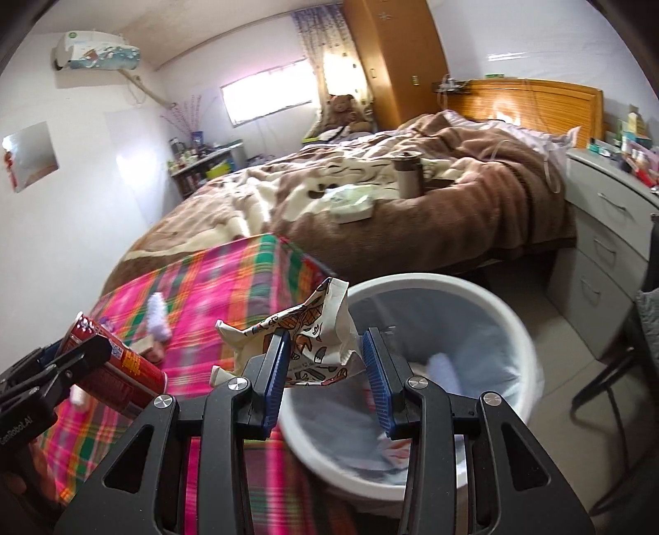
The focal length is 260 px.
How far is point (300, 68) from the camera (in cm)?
194.2
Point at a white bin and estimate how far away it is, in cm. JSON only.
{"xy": [452, 316], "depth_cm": 26.6}
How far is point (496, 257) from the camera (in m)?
0.590
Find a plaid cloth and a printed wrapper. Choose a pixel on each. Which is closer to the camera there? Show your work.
Plaid cloth: at (239, 283), depth: about 37.6 cm
Printed wrapper: at (325, 355), depth: about 10.8 cm
Depths: 10.8 < 37.6
Closer to the camera: printed wrapper
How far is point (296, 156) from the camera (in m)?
1.433
